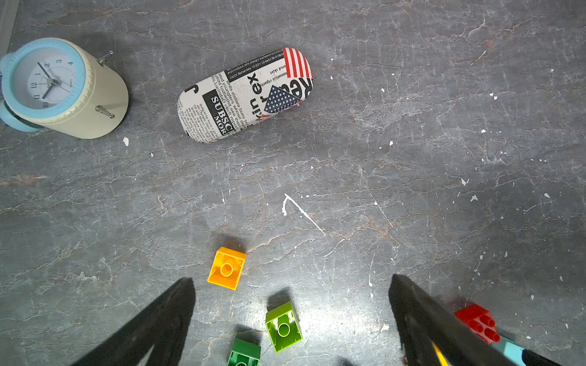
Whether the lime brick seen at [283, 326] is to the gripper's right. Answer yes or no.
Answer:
no
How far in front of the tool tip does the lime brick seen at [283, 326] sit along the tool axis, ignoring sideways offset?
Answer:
6.7 cm
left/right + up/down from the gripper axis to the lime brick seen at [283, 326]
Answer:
left: 1.0 cm, down: 15.0 cm
